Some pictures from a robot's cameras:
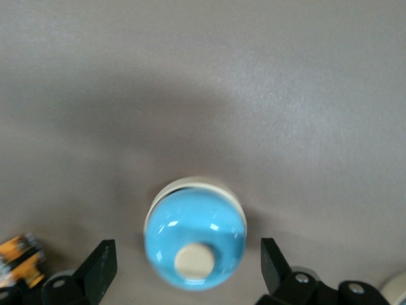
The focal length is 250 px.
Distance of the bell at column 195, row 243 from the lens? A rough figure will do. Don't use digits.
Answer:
Twelve centimetres.
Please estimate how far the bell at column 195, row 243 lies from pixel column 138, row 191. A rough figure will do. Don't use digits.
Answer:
Six centimetres.
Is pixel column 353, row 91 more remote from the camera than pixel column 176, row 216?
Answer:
Yes.
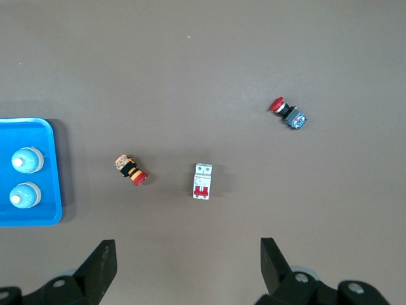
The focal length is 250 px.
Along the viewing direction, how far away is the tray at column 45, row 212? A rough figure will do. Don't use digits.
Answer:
Sixty-one centimetres.
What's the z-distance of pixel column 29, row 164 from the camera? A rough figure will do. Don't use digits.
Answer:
Fifty-seven centimetres.
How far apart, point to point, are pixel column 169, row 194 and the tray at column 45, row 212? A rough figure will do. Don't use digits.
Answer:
Thirty-two centimetres.
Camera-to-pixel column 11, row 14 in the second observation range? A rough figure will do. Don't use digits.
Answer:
Fifty-six centimetres.
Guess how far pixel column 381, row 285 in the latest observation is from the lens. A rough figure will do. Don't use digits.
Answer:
Sixty-one centimetres.
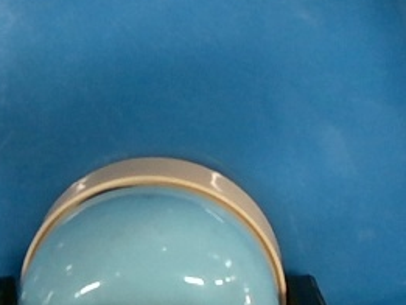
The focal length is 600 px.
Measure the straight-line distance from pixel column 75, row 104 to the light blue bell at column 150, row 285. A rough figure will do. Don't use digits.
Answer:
Five centimetres.
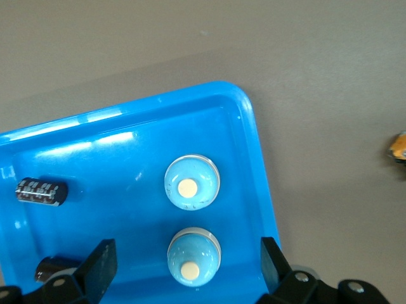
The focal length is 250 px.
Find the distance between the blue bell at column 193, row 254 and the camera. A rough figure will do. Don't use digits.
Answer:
Twenty-seven centimetres.
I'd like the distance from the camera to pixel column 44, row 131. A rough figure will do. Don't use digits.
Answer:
Twenty-seven centimetres.
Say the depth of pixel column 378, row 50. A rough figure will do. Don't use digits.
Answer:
Twenty-six centimetres.
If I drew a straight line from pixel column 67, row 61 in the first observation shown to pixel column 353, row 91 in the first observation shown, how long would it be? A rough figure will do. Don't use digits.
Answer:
Seventeen centimetres.
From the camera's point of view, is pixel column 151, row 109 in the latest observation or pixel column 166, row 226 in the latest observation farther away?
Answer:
Pixel column 166, row 226 in the latest observation.
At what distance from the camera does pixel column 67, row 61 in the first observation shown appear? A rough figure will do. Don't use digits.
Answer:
Fourteen centimetres.
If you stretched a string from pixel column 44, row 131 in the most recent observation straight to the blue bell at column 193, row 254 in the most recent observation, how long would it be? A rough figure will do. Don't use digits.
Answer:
Twenty-one centimetres.
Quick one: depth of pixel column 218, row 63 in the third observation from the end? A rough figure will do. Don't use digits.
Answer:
Fifty-six centimetres.
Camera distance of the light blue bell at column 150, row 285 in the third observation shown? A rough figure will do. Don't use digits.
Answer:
Twelve centimetres.
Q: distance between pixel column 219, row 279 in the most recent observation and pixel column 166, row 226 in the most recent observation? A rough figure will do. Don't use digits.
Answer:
Nine centimetres.
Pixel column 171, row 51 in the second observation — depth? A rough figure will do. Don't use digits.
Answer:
Fifty-six centimetres.
